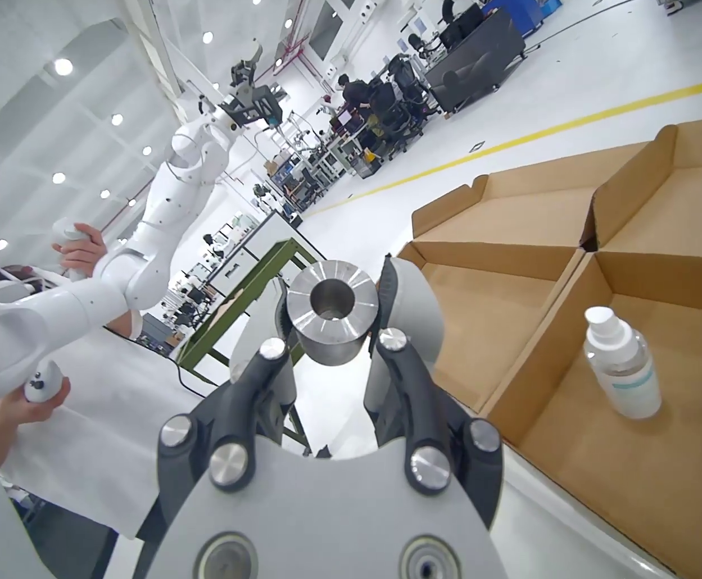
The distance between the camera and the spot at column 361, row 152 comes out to four hundred sixty-eight centimetres.
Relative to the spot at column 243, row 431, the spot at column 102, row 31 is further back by two hundred ninety-three centimetres.
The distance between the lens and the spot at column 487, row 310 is forty centimetres.
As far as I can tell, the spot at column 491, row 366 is thirty-five centimetres from the camera.
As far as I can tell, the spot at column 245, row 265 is two hundred ten centimetres from the camera.
